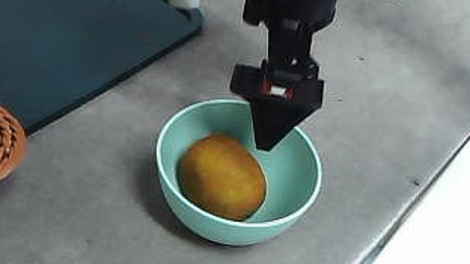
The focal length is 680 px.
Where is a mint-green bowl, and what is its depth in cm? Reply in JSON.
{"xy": [292, 166], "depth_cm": 51.8}
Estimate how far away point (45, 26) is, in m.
0.617
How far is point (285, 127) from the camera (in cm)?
50.2
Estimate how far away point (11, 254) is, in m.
0.459
